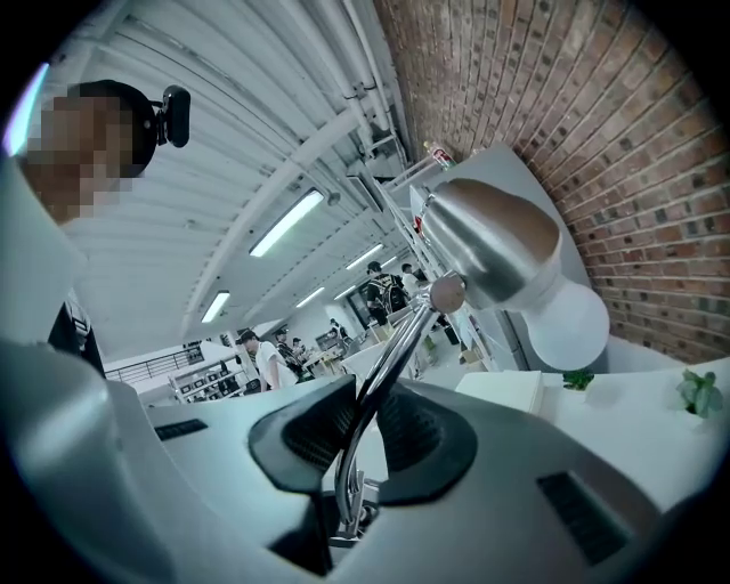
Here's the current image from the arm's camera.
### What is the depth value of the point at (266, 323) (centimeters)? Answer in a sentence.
The point at (266, 323) appears at a camera distance of 448.1 centimeters.

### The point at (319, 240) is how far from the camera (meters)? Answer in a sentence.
The distance between the lens and the point at (319, 240) is 3.501 meters.

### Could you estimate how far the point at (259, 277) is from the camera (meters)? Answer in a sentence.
The point at (259, 277) is at a depth of 3.404 meters.

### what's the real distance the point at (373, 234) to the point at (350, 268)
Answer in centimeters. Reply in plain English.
Straight-line distance, the point at (373, 234) to the point at (350, 268): 95.6 centimeters.

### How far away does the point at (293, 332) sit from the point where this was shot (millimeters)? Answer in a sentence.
From where the picture was taken, the point at (293, 332) is about 4577 millimeters away.

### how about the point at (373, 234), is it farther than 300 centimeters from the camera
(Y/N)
Y

